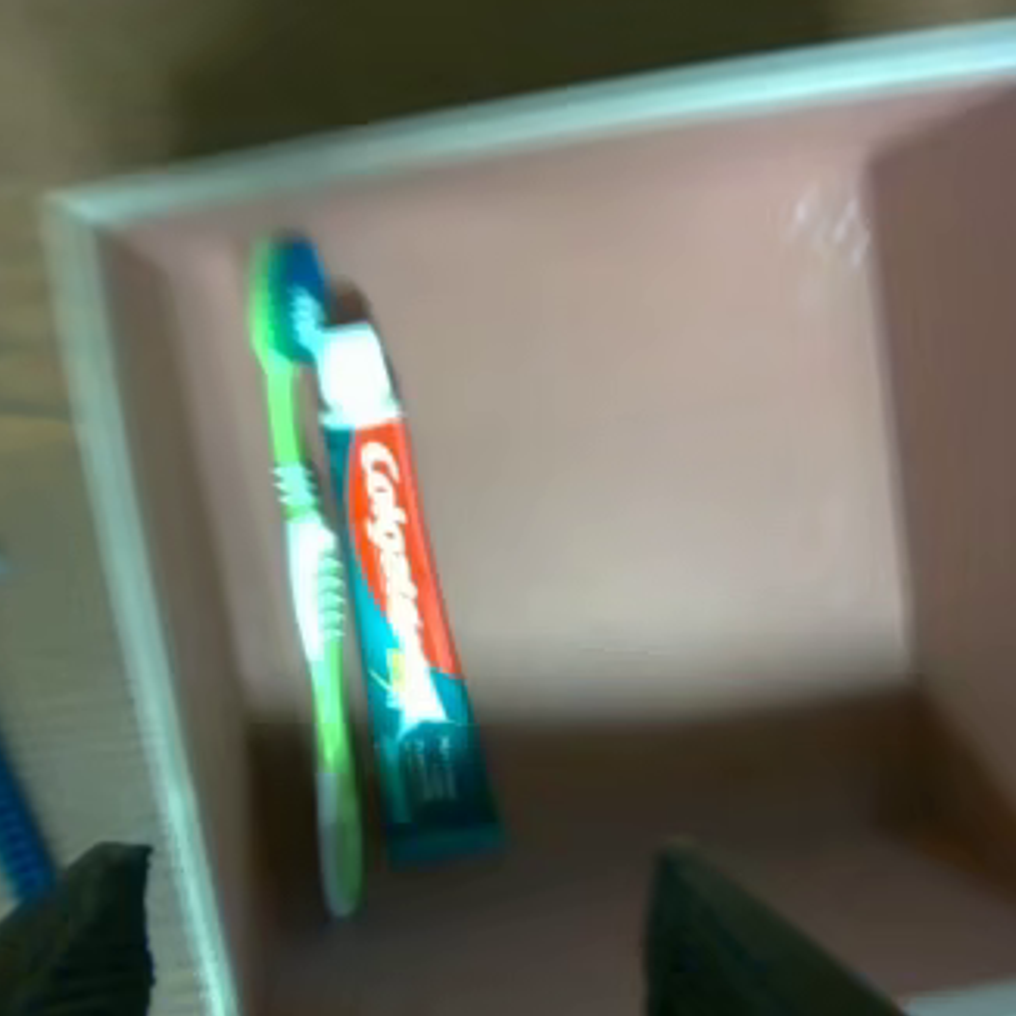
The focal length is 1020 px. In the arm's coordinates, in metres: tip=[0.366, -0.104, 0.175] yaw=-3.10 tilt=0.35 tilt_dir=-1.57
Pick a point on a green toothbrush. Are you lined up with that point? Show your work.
Green toothbrush: at (288, 282)
Spot straight below the gripper: (360, 595)
Error right in the image ≈ -0.020 m
Error up in the image ≈ 0.080 m
Image right, in the arm's axes = (cos(yaw), sin(yaw)) = (cos(-3.10), sin(-3.10)) = (-0.999, -0.042)
Image up, in the arm's axes = (-sin(yaw), cos(yaw)) = (0.042, -0.999)
Move = error right · image right + error up · image up = -0.020 · (-0.999, -0.042) + 0.080 · (0.042, -0.999) = (0.023, -0.079) m
Goal = tip + move = (0.366, -0.104) + (0.023, -0.079) = (0.389, -0.183) m
Distance to move = √(0.023² + (-0.079)²) = 0.082 m
Lined up (within 0.02 m)? 0.082 ≥ 0.02, so no
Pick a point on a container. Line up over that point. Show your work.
Container: at (758, 285)
Spot straight below the gripper: (360, 595)
Error right in the image ≈ 0.105 m
Error up in the image ≈ 0.083 m
Image right, in the arm's axes = (cos(yaw), sin(yaw)) = (cos(-3.10), sin(-3.10)) = (-0.999, -0.042)
Image up, in the arm's axes = (-sin(yaw), cos(yaw)) = (0.042, -0.999)
Move = error right · image right + error up · image up = 0.105 · (-0.999, -0.042) + 0.083 · (0.042, -0.999) = (-0.101, -0.087) m
Goal = tip + move = (0.366, -0.104) + (-0.101, -0.087) = (0.265, -0.191) m
Distance to move = √((-0.101)² + (-0.087)²) = 0.133 m
Lined up before moving (within 0.02 m)? 0.133 ≥ 0.02, so no
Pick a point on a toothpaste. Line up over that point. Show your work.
Toothpaste: at (440, 814)
Spot straight below the gripper: (360, 595)
Error right in the image ≈ 0.023 m
Error up in the image ≈ -0.064 m
Image right, in the arm's axes = (cos(yaw), sin(yaw)) = (cos(-3.10), sin(-3.10)) = (-0.999, -0.042)
Image up, in the arm's axes = (-sin(yaw), cos(yaw)) = (0.042, -0.999)
Move = error right · image right + error up · image up = 0.023 · (-0.999, -0.042) + (-0.064) · (0.042, -0.999) = (-0.026, 0.063) m
Goal = tip + move = (0.366, -0.104) + (-0.026, 0.063) = (0.340, -0.041) m
Distance to move = √((-0.026)² + 0.063²) = 0.068 m
Lined up before moving (within 0.02 m)? 0.068 ≥ 0.02, so no
